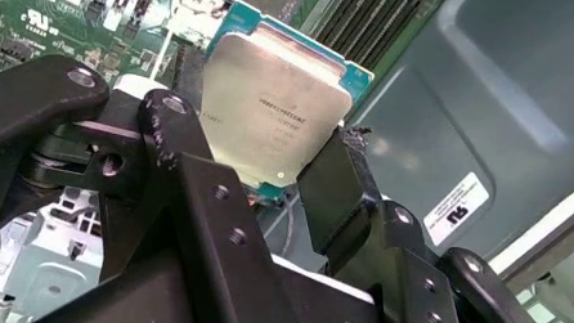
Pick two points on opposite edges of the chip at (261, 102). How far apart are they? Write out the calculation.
True span ≈ 4.2 cm
Opposite edges: (203, 69), (328, 140)
Apparent span = √((328 − 203)² + (140 − 69)²) = 144 px
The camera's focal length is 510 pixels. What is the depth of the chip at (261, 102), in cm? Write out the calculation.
Distance from the camera = focal length × true span / apparent span = 510 × 4.2 / 144 = 14.9 cm
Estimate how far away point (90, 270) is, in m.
0.27
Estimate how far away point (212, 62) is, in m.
0.14
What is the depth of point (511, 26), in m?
0.22
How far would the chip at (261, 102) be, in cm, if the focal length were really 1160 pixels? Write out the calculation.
Distance from the camera = focal length × true span / apparent span = 1160 × 4.2 / 144 = 33.8 cm
